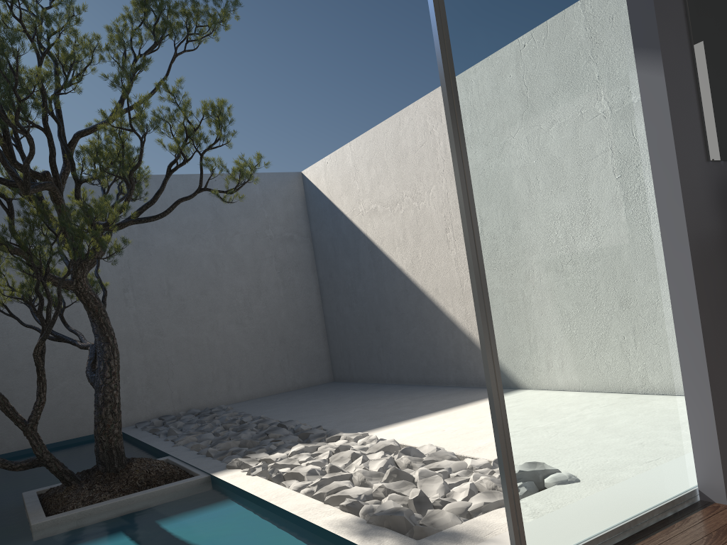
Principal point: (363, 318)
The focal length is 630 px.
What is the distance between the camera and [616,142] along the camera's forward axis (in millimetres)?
2198

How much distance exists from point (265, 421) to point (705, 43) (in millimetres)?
4270

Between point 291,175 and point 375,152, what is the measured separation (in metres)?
1.74

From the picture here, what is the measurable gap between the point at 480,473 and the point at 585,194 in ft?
4.84

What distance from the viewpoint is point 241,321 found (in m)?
7.58

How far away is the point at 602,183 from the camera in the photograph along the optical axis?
2144 mm

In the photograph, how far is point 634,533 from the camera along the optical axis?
2.09 meters

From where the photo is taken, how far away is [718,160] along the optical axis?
230 cm

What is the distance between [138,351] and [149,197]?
1.75 meters

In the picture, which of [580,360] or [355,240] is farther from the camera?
[355,240]

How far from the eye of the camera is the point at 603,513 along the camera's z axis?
204 centimetres

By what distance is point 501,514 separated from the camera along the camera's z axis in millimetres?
2451

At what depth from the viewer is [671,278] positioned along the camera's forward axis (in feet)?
7.40

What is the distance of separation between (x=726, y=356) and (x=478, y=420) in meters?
2.19

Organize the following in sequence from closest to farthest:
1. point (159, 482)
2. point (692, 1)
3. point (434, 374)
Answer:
point (692, 1)
point (159, 482)
point (434, 374)

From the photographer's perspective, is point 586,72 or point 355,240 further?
point 355,240

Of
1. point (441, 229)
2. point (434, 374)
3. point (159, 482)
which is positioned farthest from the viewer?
point (434, 374)

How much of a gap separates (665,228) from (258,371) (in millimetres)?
5979

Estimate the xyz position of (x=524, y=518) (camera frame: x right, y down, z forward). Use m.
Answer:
(0.48, 0.59, 1.86)

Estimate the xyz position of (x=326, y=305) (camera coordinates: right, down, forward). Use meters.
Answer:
(-0.47, -0.16, 8.05)

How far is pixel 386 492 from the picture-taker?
9.50ft

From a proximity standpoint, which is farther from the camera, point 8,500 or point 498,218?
point 8,500

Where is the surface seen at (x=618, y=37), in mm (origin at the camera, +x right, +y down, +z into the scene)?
(908, -1000, 2241)
